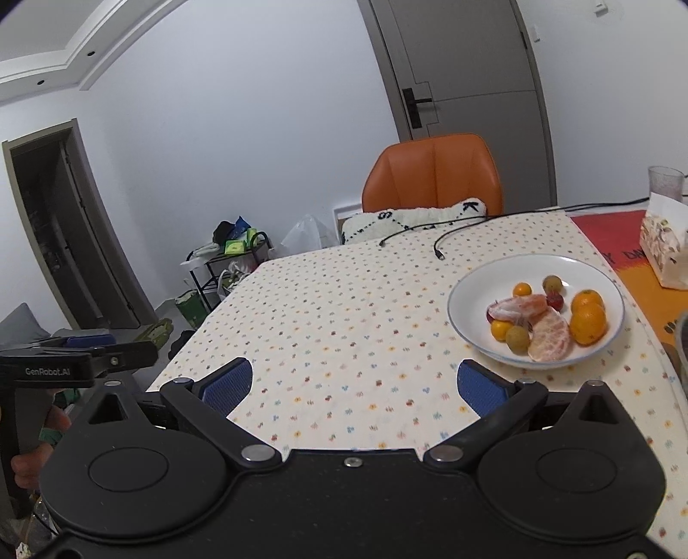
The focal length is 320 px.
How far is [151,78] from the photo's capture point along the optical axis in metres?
1.661

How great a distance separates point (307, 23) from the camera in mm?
1394

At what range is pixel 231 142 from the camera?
6.104 ft

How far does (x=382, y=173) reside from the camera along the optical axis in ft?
3.410

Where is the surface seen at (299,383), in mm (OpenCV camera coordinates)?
(-63, 117, 362)

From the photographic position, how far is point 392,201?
1.049m

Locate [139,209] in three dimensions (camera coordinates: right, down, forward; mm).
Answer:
(-1825, -637, 2252)

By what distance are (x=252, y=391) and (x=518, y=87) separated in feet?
6.172

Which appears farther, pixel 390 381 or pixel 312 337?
pixel 312 337

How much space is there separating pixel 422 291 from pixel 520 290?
0.153 m

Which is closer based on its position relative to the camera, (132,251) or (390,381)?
(390,381)

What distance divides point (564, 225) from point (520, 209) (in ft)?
4.531

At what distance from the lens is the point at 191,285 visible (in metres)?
2.289

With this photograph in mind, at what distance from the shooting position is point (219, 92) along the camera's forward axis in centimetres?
168.7

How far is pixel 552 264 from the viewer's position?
36.5 cm

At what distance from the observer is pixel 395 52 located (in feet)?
4.626

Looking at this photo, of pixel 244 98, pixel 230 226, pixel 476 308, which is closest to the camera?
pixel 476 308

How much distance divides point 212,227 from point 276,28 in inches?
58.24

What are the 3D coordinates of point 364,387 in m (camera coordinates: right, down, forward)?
(0.011, 0.110, 0.331)

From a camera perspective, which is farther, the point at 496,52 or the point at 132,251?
the point at 132,251

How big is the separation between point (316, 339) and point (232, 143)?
189.2 cm

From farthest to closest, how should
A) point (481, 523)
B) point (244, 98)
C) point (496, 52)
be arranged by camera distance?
point (244, 98) > point (496, 52) > point (481, 523)

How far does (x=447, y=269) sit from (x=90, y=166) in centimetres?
299.7
